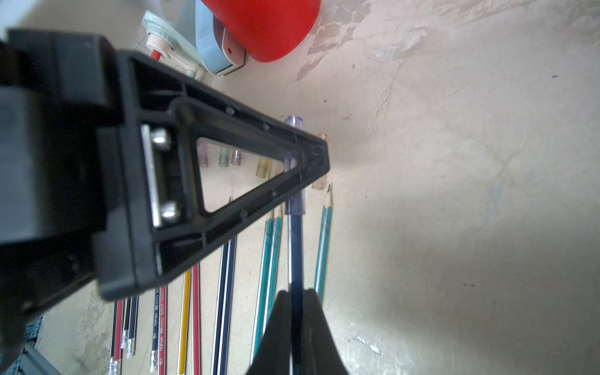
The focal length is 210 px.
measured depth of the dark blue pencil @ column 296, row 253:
4 in
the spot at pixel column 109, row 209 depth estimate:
3 in
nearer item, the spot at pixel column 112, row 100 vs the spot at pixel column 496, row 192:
the spot at pixel column 112, row 100
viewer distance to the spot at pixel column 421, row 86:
7 in
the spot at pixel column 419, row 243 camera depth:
6 in
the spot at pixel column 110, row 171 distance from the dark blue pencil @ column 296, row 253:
3 in
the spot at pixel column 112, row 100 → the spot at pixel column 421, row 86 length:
8 in
